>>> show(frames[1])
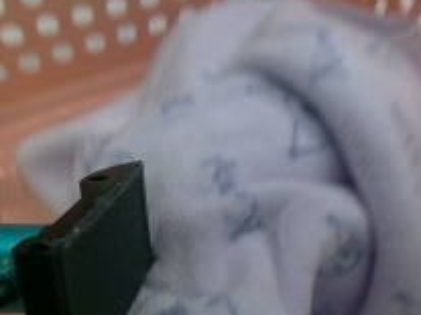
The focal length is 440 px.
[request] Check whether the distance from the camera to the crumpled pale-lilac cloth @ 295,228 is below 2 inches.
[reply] No.
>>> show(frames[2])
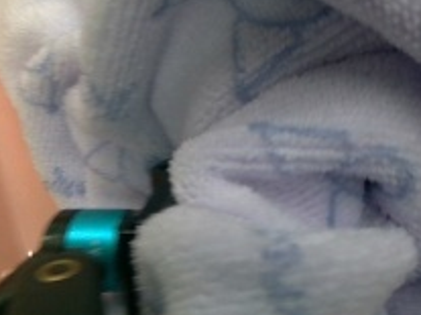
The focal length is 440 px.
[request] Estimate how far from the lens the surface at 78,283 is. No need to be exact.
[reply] Approximately 3 inches.
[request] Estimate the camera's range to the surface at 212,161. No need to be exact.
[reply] Approximately 3 inches.
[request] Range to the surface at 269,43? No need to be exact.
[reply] Approximately 3 inches.
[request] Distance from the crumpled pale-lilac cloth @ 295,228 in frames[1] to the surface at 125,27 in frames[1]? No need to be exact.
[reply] Approximately 6 inches.
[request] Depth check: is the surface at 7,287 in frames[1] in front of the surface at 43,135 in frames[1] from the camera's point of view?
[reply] Yes.
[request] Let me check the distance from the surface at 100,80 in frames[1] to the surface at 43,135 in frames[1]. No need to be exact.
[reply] Approximately 2 inches.
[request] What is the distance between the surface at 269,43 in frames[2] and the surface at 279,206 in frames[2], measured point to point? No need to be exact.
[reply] Approximately 1 inch.
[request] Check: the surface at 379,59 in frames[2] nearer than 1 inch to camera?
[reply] No.
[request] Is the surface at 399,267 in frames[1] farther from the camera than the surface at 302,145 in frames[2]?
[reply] Yes.
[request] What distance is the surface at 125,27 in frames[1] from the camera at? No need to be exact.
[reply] Approximately 8 inches.
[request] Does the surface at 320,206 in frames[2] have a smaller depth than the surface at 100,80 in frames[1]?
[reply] Yes.
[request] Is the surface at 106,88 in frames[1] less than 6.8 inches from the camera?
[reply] No.
